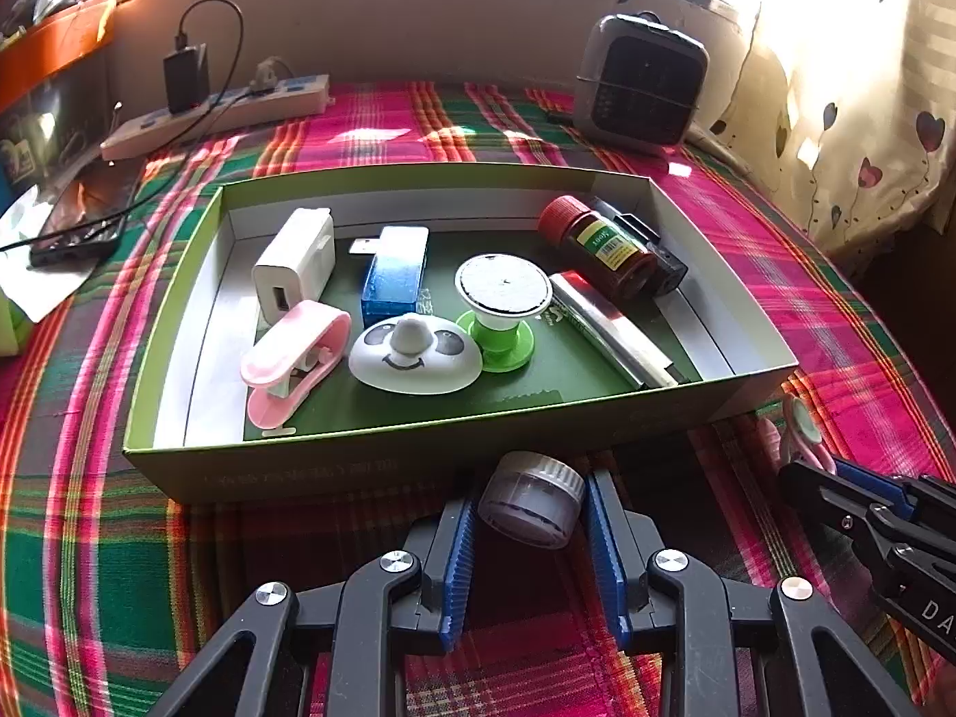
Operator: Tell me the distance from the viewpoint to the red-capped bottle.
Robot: The red-capped bottle sits about 18.4 cm away.
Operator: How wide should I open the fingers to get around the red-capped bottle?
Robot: About 2.8 cm across.
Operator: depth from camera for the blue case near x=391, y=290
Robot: Depth: 15.5 cm.
